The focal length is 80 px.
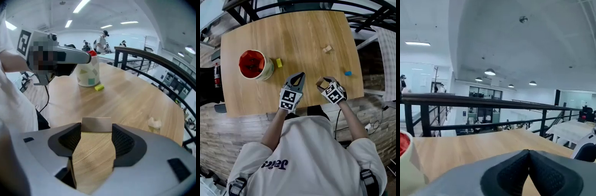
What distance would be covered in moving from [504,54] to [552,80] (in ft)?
10.958

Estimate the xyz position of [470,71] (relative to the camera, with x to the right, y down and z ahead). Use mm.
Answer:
(-2048, -1910, 6421)

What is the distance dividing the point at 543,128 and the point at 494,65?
205.57 inches

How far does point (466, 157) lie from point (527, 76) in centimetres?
657.7

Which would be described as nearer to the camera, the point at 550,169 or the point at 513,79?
the point at 550,169

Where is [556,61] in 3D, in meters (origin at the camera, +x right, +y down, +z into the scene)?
(2.838, -2.020, 3.540)

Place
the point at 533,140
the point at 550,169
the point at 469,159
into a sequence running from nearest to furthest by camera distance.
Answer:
the point at 550,169 → the point at 469,159 → the point at 533,140

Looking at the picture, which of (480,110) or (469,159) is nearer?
(469,159)

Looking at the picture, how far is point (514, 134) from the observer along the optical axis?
647mm

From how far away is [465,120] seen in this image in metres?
6.794

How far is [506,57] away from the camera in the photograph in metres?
4.433

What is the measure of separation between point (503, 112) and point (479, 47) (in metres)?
5.815

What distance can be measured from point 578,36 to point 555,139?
3397mm

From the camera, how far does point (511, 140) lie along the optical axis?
1.805 feet

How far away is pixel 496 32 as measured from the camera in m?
2.858

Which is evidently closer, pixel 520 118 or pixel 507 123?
pixel 507 123

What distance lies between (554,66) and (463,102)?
5.104 metres

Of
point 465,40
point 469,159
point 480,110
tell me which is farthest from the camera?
point 480,110

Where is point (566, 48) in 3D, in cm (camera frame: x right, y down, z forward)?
(254.1, -217.7, 245.6)

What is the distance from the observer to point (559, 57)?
3.145m

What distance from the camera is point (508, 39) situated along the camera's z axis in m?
3.096

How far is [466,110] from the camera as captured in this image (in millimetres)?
7103

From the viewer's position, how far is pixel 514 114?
7126mm
